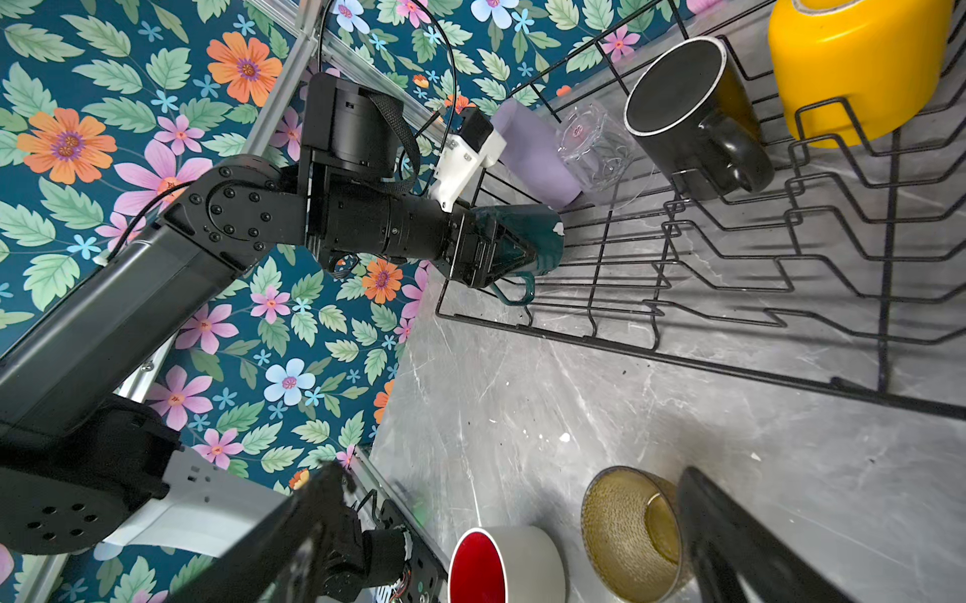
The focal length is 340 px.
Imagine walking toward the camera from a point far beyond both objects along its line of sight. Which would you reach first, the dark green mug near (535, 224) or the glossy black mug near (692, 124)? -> The dark green mug.
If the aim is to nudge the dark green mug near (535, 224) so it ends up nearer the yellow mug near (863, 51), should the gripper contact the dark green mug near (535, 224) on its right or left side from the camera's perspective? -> Left.
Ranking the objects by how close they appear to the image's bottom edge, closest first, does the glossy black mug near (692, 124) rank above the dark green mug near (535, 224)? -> No.
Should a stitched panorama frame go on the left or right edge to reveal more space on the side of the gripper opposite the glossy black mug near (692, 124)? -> Left.
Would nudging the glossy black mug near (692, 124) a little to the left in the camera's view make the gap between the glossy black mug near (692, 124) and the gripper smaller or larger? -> Smaller.
